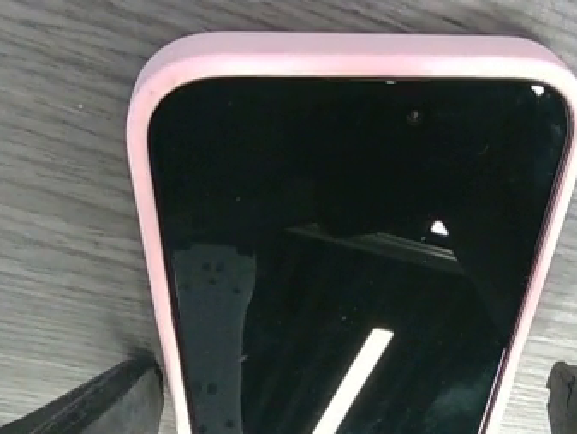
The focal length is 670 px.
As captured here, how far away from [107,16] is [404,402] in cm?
10.0

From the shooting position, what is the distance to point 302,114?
10.9 cm

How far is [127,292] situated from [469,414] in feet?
0.275

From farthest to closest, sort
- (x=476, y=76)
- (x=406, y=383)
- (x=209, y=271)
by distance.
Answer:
1. (x=406, y=383)
2. (x=209, y=271)
3. (x=476, y=76)

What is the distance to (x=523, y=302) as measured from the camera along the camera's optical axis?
0.137 meters

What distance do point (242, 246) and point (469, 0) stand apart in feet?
0.187

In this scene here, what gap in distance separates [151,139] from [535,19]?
0.214 ft

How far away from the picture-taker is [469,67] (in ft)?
0.345

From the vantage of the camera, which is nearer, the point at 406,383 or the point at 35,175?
the point at 35,175

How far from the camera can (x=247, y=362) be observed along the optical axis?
0.142 m

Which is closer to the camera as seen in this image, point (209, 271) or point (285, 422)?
point (209, 271)

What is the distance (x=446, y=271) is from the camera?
131mm

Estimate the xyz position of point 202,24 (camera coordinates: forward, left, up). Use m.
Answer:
(0.109, 0.013, 0.029)

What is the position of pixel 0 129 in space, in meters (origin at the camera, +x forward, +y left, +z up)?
(0.117, 0.046, 0.014)

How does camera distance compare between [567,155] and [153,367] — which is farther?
[153,367]

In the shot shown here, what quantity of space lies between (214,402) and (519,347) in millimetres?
69

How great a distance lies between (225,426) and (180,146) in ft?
0.235

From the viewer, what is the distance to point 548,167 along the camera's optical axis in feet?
0.387

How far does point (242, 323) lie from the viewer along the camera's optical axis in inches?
5.33

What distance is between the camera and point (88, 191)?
125 millimetres

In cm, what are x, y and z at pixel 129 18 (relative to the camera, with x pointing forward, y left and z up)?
(10.8, 2.3, 2.9)

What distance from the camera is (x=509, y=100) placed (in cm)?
11.0

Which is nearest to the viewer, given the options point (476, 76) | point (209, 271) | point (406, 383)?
point (476, 76)
